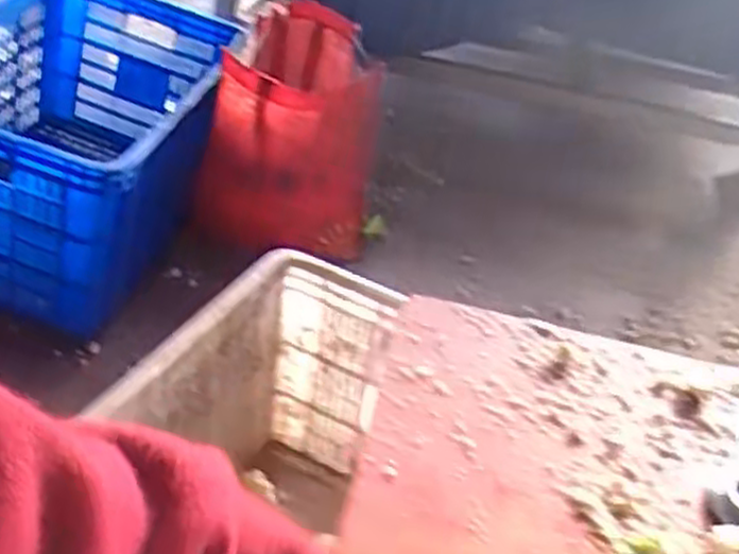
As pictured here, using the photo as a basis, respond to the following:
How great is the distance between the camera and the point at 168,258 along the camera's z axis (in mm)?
1222

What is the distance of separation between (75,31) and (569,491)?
121.4cm

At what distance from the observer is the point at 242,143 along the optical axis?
1.151 metres

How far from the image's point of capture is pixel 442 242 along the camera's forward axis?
1415mm

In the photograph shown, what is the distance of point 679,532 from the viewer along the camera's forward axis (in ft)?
1.648

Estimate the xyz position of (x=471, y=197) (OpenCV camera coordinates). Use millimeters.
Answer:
(176, -137, 1464)

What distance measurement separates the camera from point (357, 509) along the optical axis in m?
0.476

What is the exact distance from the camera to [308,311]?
0.853 meters

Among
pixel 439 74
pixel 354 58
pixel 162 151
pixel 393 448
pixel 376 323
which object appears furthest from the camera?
pixel 439 74

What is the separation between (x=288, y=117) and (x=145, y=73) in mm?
435

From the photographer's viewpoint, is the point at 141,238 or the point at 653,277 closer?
the point at 141,238

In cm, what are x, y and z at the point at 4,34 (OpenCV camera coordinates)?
(-60.8, -40.5, 134.0)

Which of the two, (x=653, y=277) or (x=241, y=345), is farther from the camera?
(x=653, y=277)

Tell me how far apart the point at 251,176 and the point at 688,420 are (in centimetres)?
74.1

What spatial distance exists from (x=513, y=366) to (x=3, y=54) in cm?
110.0

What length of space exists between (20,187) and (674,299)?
99.1 cm

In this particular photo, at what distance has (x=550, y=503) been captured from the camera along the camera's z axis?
1.672 ft

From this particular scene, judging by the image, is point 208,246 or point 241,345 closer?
point 241,345

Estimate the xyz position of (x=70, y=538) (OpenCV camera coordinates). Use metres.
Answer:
(-0.085, 0.075, 0.233)

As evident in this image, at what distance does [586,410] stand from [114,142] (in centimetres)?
113.2

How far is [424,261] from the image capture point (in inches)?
54.84

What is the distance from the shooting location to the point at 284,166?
1158 millimetres

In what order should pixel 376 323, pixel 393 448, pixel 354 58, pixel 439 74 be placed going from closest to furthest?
1. pixel 393 448
2. pixel 376 323
3. pixel 354 58
4. pixel 439 74
